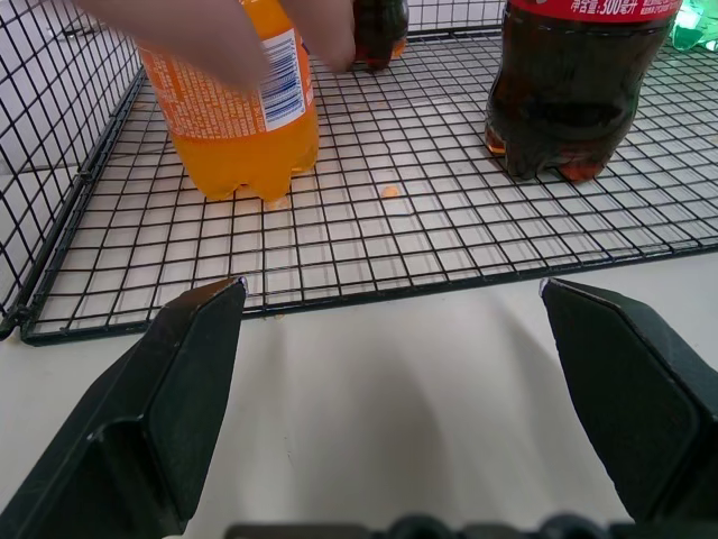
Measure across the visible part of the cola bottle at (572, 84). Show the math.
True size ≈ 5.7 cm
Opposite edges: (498, 71), (639, 96)
Apparent size = √((639 − 498)² + (96 − 71)²) = 143 px
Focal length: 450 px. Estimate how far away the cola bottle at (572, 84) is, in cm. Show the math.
Distance from the camera = focal length × true size / apparent size = 450 × 5.7 / 143 = 17.9 cm
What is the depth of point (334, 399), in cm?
12.9
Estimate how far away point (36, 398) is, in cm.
13.1
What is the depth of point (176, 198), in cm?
20.6
